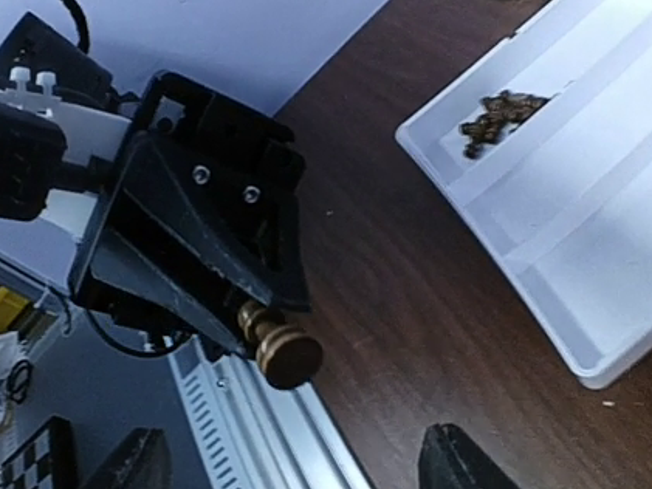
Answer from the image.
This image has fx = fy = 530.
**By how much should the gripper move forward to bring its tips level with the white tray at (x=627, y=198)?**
219 millimeters

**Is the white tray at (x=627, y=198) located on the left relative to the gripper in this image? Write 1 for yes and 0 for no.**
0

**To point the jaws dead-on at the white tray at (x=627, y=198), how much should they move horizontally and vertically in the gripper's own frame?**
right by 236 millimeters and down by 54 millimeters

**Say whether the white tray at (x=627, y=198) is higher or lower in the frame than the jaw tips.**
higher

